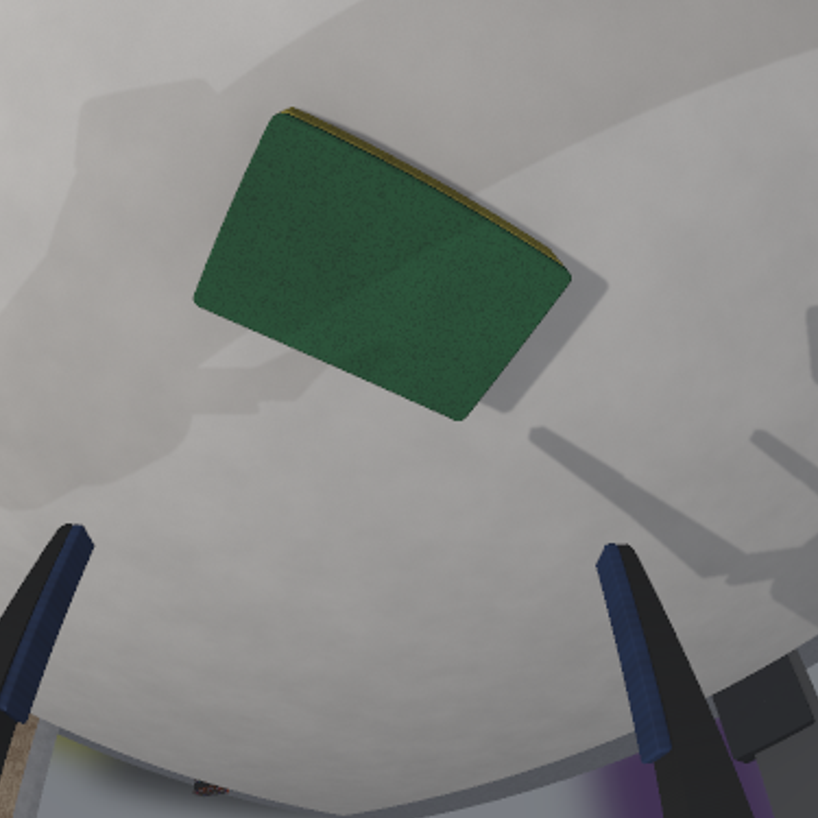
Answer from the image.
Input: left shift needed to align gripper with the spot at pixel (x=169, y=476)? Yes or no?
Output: Yes
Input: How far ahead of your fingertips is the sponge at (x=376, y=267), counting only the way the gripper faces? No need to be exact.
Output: The sponge at (x=376, y=267): 105 millimeters.
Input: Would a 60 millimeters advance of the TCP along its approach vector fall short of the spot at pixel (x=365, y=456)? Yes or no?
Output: Yes
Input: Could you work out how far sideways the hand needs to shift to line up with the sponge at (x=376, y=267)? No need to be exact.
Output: Best guess: 4 millimeters right.
